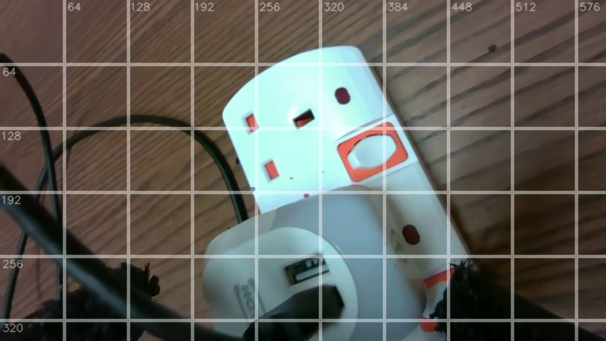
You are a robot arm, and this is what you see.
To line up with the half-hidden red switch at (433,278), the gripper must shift right.
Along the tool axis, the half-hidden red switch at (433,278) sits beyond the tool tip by 0.5 centimeters.
